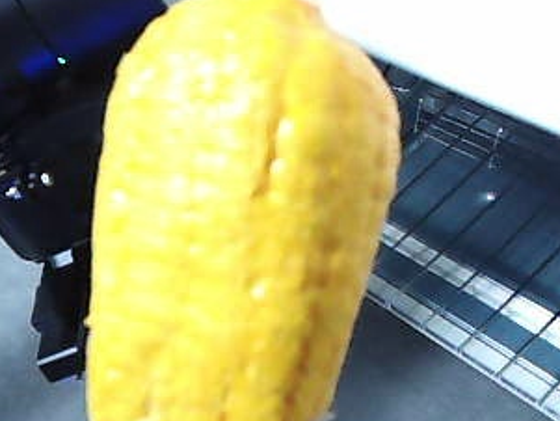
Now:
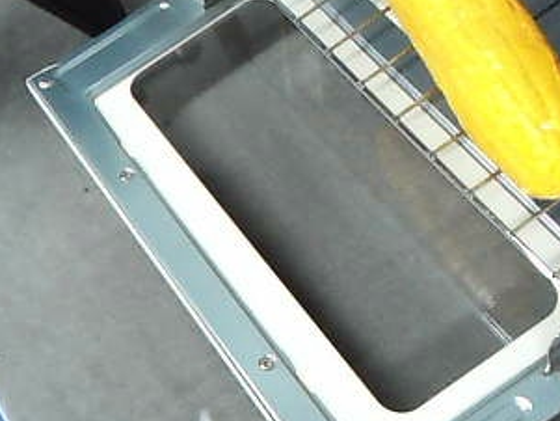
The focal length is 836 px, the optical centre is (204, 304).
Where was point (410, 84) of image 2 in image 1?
[427, 299]
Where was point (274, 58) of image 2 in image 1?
hidden
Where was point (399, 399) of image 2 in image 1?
out of view
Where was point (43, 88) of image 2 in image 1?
hidden
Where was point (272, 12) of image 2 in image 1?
hidden
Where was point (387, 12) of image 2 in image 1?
[395, 245]
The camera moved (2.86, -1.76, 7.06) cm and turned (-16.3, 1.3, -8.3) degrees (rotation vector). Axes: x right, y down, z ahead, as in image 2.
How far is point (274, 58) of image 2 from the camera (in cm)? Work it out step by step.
Match in image 1: hidden, so can't triangulate
Depth ≈ 46.7 cm
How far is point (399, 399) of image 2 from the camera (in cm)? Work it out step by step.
Match in image 1: out of view, so can't triangulate
Depth ≈ 38.2 cm
